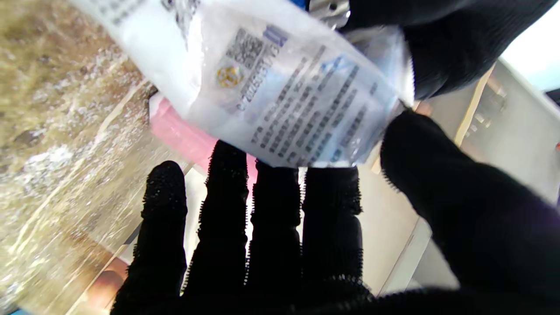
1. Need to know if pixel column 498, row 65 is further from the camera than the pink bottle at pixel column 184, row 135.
yes
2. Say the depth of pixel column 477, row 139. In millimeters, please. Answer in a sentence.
The camera sees pixel column 477, row 139 at a depth of 784 mm.
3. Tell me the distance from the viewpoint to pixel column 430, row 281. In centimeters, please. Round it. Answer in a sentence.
The range from the camera to pixel column 430, row 281 is 65 cm.
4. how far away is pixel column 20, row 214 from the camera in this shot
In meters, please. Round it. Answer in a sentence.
Pixel column 20, row 214 lies at roughly 0.12 m from the camera.
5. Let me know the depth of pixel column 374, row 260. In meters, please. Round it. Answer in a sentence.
The camera sees pixel column 374, row 260 at a depth of 0.64 m.
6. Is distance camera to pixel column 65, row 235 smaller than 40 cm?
yes
